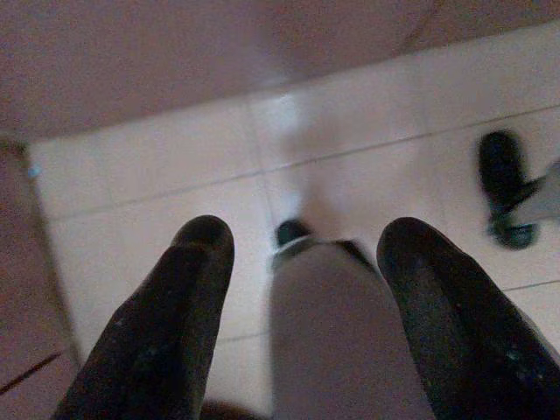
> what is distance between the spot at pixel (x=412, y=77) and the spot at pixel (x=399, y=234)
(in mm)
547
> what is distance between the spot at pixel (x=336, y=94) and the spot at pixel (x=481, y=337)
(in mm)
559
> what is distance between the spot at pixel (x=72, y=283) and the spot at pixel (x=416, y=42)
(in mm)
709
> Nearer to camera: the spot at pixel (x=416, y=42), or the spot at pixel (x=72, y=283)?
spot at pixel (x=416, y=42)
